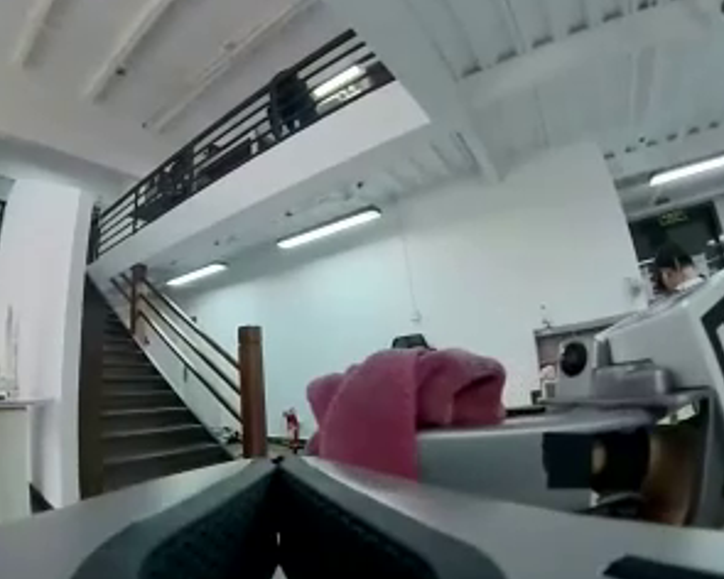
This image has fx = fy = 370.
closest to lens, pixel (45,293) or the pink cloth near (403,403) = the pink cloth near (403,403)
pixel (430,222) depth value = 3.60 metres
distant one of pixel (35,288), pixel (408,251) = pixel (408,251)
camera depth of pixel (415,165) = 3.31 metres
pixel (548,239) camera distance = 3.12 metres
